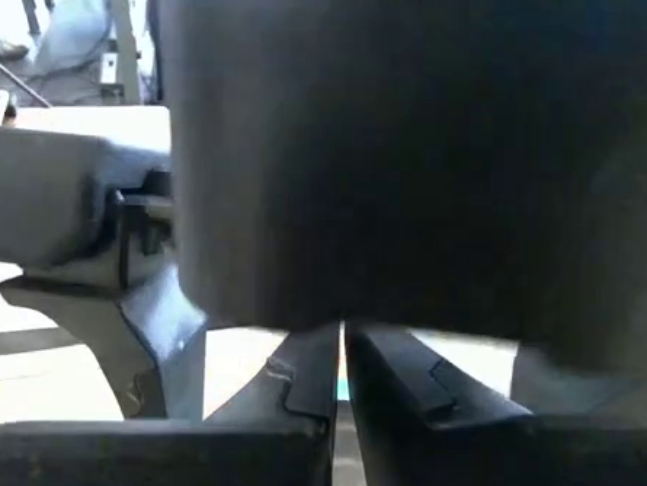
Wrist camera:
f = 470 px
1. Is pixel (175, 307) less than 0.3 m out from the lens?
yes
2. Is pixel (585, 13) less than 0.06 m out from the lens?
yes
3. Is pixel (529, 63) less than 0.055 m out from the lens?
yes
